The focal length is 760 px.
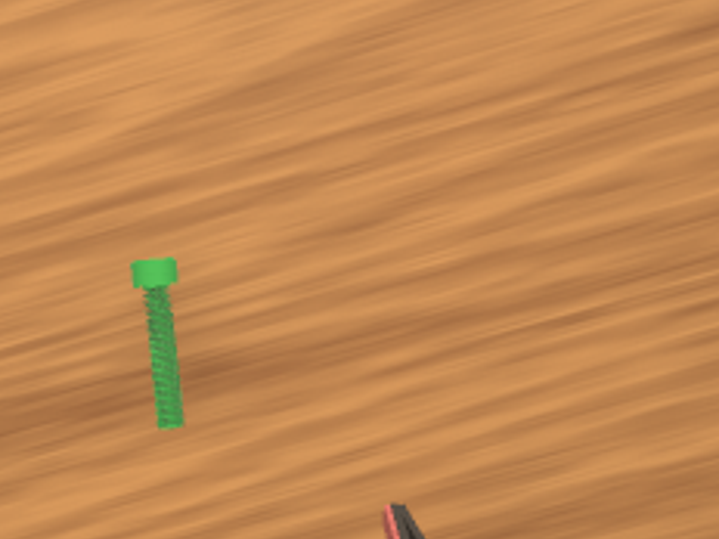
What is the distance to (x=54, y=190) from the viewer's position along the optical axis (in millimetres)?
198

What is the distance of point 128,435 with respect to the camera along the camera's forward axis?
20.2cm

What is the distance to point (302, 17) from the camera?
209 mm

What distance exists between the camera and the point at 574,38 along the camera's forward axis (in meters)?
0.220

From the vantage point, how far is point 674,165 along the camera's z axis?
225 millimetres

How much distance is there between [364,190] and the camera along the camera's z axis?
212 mm

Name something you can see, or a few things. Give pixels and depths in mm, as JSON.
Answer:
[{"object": "bolt", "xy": [162, 336], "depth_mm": 194}]

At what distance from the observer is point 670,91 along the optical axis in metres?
0.225

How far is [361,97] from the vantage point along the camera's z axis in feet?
0.694
